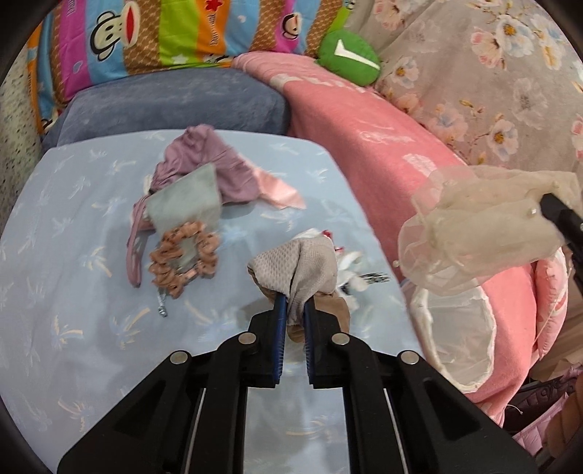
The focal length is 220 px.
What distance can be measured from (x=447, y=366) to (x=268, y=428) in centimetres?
41.1

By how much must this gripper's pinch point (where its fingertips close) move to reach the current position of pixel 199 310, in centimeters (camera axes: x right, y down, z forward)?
(-9.6, 3.7, 6.9)

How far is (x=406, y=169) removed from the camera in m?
0.442

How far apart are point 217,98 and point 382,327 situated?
2.168 ft

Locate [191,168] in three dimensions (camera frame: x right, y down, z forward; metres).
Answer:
(-0.117, -0.078, 0.221)

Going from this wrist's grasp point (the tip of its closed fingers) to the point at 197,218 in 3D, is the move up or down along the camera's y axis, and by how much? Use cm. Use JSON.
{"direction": "up", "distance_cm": 5.4}

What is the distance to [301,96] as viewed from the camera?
0.577 meters

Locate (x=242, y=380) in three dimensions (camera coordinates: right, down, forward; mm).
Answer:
(-18, 46, 61)

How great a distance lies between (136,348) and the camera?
15.3 cm

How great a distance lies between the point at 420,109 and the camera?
33.91 inches

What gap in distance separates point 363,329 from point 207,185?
23.3 centimetres

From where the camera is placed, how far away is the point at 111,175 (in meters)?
0.248

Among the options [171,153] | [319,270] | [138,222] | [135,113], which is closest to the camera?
[319,270]

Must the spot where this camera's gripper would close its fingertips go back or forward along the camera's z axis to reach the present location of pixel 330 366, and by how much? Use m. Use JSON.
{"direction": "back", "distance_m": 0.063}

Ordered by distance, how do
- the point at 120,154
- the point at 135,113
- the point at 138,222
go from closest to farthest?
the point at 138,222, the point at 120,154, the point at 135,113

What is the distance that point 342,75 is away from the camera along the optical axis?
0.910 metres

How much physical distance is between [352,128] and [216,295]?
486mm

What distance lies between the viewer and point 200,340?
183 mm

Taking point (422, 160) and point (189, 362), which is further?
point (422, 160)

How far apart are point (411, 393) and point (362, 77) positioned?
127.3 centimetres

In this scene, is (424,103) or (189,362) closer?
(189,362)

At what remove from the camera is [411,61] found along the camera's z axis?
28.48 inches

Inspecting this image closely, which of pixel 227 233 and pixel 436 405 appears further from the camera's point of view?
pixel 227 233

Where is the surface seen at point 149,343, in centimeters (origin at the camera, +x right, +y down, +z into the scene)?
(-14.0, 10.0, 16.1)

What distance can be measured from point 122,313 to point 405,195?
513 mm

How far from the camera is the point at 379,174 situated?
46.3 centimetres

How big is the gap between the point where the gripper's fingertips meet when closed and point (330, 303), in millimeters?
25
